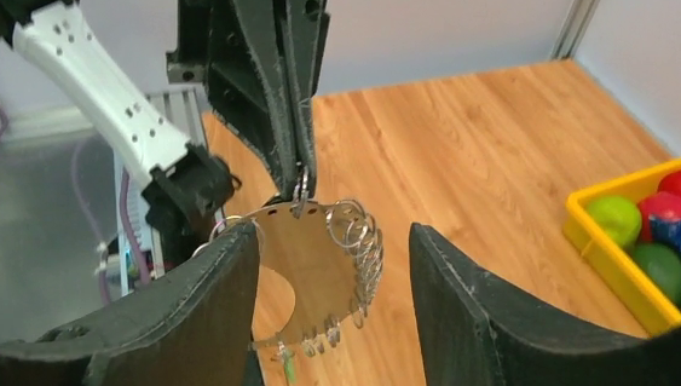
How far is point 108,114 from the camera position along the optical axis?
504mm

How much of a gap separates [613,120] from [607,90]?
0.297 ft

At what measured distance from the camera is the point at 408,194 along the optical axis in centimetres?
73.1

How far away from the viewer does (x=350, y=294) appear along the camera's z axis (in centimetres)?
23.3

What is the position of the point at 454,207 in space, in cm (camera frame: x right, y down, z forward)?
(15.7, 2.0, 71.9)

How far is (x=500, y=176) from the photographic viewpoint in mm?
767

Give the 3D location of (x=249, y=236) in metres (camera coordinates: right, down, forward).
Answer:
(-0.023, 0.011, 0.134)

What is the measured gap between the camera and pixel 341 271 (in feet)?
0.747

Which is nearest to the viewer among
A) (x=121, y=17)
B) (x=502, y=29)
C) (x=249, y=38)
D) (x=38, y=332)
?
(x=249, y=38)

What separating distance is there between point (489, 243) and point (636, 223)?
17.7 cm

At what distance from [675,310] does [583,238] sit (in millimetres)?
132

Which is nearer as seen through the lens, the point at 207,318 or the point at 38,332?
the point at 207,318

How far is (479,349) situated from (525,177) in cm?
74.0

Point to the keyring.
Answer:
(319, 270)

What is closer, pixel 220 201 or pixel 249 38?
pixel 249 38

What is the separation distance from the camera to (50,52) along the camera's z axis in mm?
484

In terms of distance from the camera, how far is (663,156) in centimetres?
82.8

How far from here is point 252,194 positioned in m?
0.709
